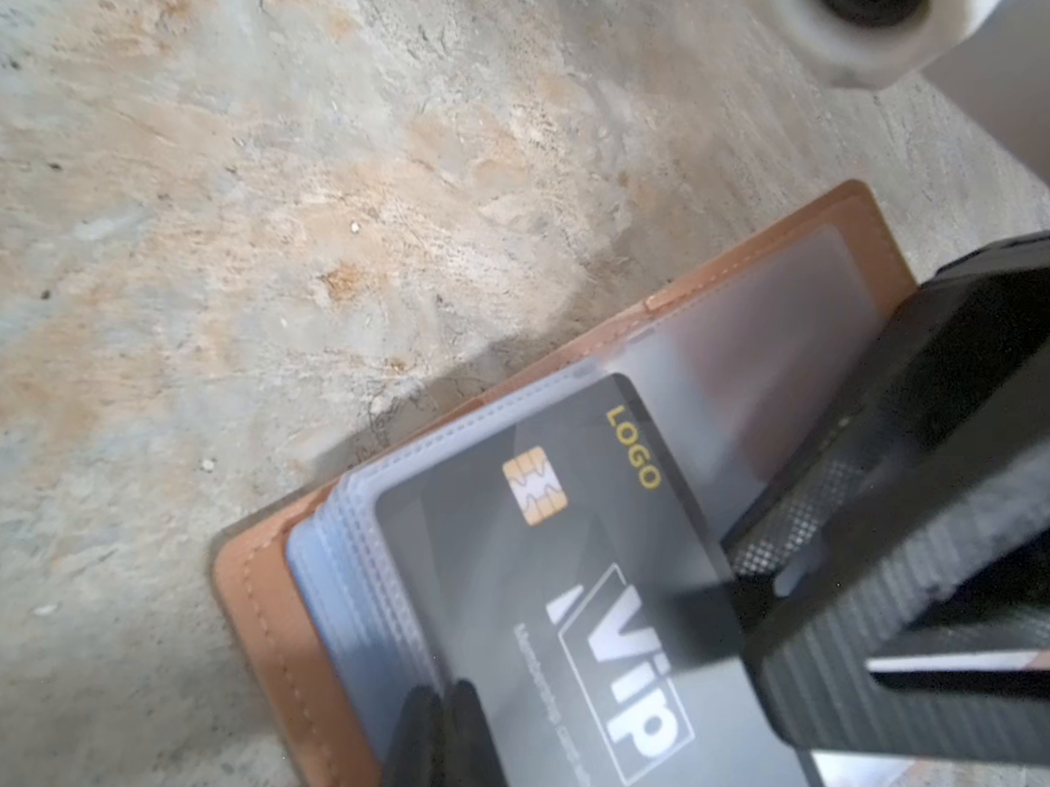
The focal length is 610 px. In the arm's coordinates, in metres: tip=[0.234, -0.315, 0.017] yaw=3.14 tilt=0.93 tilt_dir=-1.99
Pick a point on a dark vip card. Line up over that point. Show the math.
Dark vip card: pixel (551, 546)
Spot straight below the gripper: (425, 699)
Offset right in the image ≈ 0.012 m
Offset up in the image ≈ 0.022 m
Image right, in the arm's axes = (cos(yaw), sin(yaw)) = (cos(3.14), sin(3.14)) = (-1.000, 0.002)
Image up, in the arm's axes = (-sin(yaw), cos(yaw)) = (-0.002, -1.000)
Move = offset right * image right + offset up * image up = 0.012 * (-1.000, 0.002) + 0.022 * (-0.002, -1.000) = (-0.012, -0.022) m
New position = tip + move = (0.234, -0.315) + (-0.012, -0.022) = (0.222, -0.337) m
Distance to move = sqrt((-0.012)^2 + (-0.022)^2) = 0.025 m
Lined up to begin with (within 0.02 m)? 0.025 >= 0.02, so no
